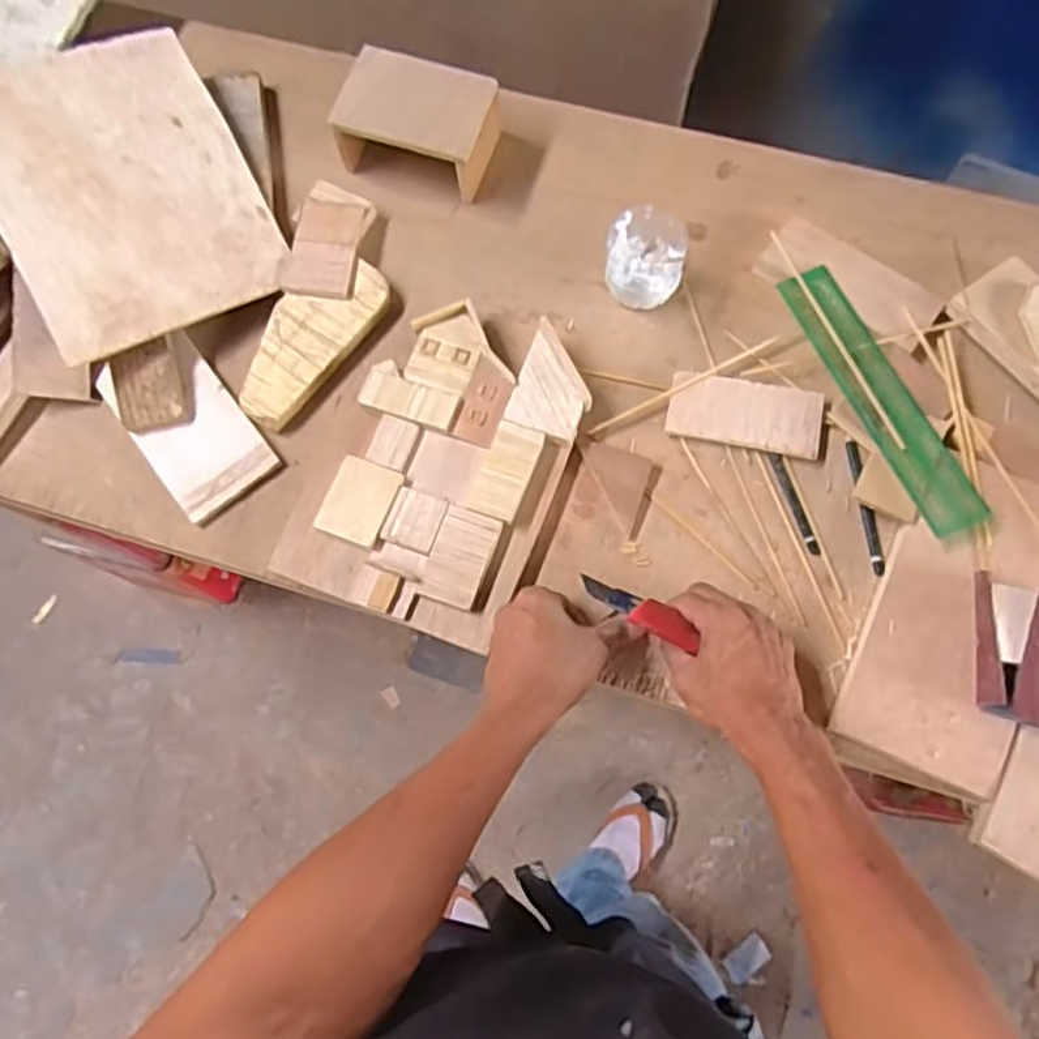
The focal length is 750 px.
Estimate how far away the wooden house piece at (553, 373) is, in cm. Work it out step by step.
Edge pixels: (546, 319), (506, 420)
Real size ≈ 9.3 cm
Apparent size = √((546 - 506)² + (420 - 319)²) = 109 px
Distance = focal length · real size / apparent size = 750 · 9.3 / 109 = 64.0 cm
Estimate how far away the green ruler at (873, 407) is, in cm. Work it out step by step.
Edge pixels: (800, 276), (970, 535)
Real size ≈ 25.5 cm
Apparent size = √((970 - 800)² + (535 - 276)²) = 310 px
Distance = focal length · real size / apparent size = 750 · 25.5 / 310 = 61.7 cm
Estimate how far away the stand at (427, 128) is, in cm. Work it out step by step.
Edge pixels: (334, 101), (497, 144)
Real size ≈ 15.7 cm
Apparent size = √((497 - 334)² + (144 - 101)²) = 169 px
Distance = focal length · real size / apparent size = 750 · 15.7 / 169 = 69.7 cm
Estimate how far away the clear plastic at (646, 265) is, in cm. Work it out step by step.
Edge pixels: (646, 205), (646, 311)
Real size ≈ 9.3 cm
Apparent size = 311 - 205 = 106 px
Distance = focal length · real size / apparent size = 750 · 9.3 / 106 = 65.8 cm
